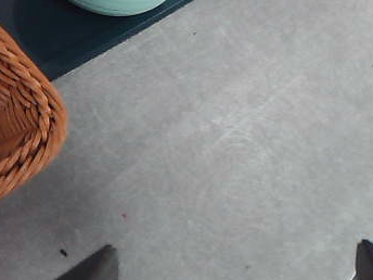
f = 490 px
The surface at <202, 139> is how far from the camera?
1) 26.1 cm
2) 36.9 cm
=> 2)
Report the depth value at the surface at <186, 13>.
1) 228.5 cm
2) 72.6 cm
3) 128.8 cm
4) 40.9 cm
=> 4)
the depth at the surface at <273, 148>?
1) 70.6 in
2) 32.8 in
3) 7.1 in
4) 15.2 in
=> 4)
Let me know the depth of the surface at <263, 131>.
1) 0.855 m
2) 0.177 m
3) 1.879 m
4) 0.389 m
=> 4)
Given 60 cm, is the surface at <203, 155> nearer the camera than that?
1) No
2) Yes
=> 2)
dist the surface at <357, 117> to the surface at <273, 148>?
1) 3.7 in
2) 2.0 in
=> 1)
